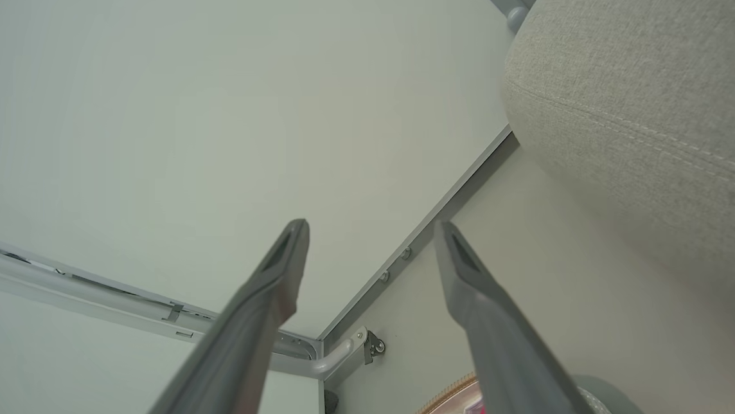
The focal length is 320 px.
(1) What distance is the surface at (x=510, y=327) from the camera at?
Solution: 6.9 centimetres.
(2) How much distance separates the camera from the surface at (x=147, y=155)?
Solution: 58.8 centimetres.
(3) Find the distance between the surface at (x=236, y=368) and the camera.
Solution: 6.3 centimetres.
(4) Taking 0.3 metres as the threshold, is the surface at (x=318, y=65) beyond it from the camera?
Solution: Yes.
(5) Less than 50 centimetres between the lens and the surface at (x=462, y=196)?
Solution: No.
